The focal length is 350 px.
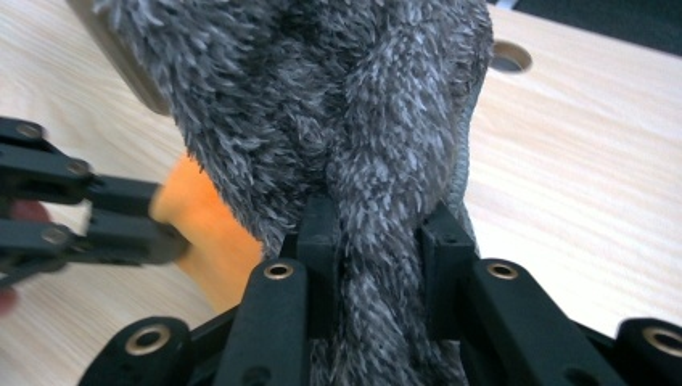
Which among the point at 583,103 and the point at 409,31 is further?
the point at 583,103

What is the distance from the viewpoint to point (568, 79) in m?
0.32

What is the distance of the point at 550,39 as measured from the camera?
35.2 centimetres

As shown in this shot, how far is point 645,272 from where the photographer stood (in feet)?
0.71

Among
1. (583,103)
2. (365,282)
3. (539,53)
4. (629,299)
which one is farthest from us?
(539,53)

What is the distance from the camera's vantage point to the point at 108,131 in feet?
0.91

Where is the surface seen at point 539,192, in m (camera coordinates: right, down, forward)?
(0.143, 0.000, 0.250)

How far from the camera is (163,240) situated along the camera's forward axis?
0.13 meters

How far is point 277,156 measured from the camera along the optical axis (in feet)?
0.29

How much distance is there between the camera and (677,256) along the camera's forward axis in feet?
0.73

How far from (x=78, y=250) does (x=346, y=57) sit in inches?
4.62

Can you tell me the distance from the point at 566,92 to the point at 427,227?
30.8 centimetres

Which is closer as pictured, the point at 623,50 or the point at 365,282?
the point at 365,282

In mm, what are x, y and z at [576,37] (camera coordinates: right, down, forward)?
(241, -158, 353)

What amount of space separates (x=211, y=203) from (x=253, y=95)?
4.2 centimetres

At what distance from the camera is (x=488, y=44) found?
0.10 m

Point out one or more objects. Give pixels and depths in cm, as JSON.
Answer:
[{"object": "orange cloth", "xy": [205, 234], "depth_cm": 11.2}, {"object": "grey cloth", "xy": [362, 137], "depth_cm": 8.5}]

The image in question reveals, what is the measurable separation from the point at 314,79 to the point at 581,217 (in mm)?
233
